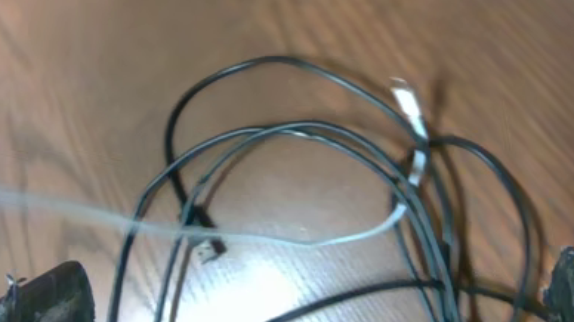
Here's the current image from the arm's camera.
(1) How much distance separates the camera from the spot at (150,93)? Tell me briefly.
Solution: From where the picture was taken, the spot at (150,93) is about 37.6 centimetres away.
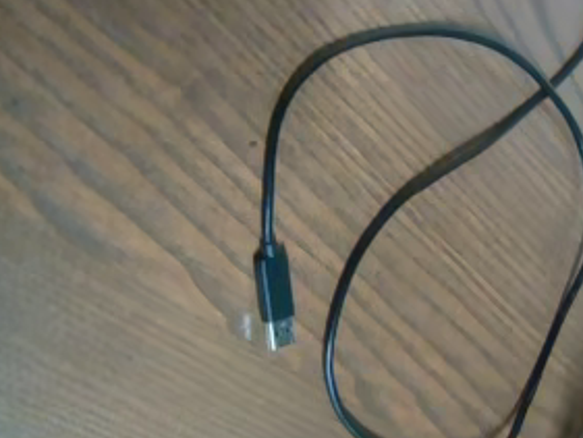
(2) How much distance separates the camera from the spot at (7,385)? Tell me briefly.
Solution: From where the picture was taken, the spot at (7,385) is about 23.2 centimetres away.
